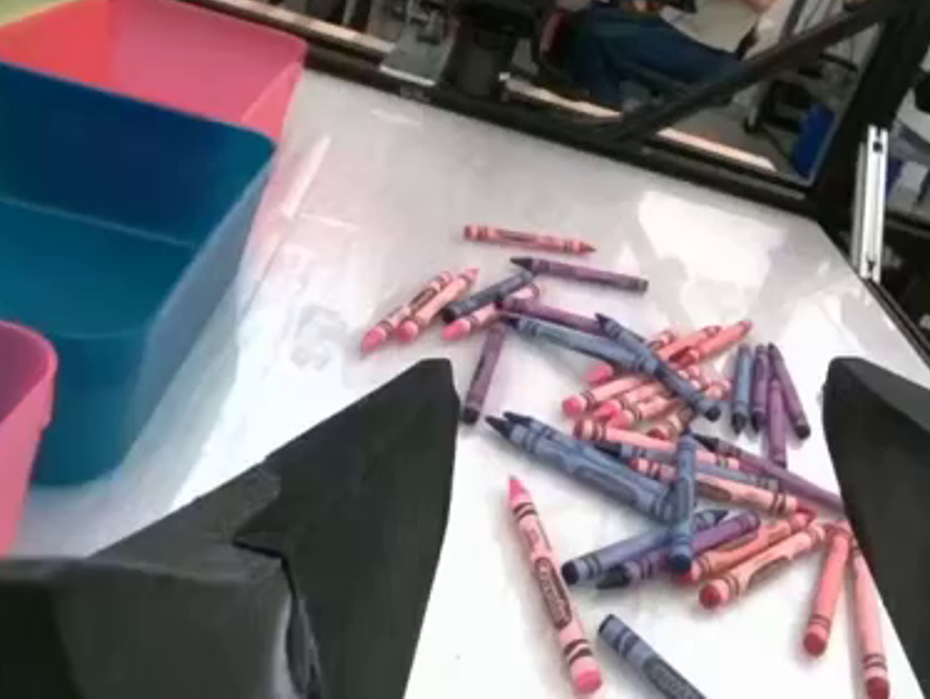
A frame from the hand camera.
### Between the blue crayon located at column 640, row 491 and the pink crayon located at column 379, row 334, which would min() with key set to pixel x return, the blue crayon located at column 640, row 491 or the pink crayon located at column 379, row 334?
the pink crayon

### Suppose the pink crayon located at column 379, row 334 gets towed away from the blue crayon located at column 640, row 491. Which side of the pink crayon located at column 379, row 334 is at the back, right or left?
right

### Cropping slivers off the image's lower edge, which object is lost sooner, the pink crayon located at column 379, row 334 or the blue crayon located at column 640, row 491?
the blue crayon

### In a coordinate system for this image where y increases upward, would the blue crayon located at column 640, row 491 get a lower y value than the pink crayon located at column 379, row 334?
yes

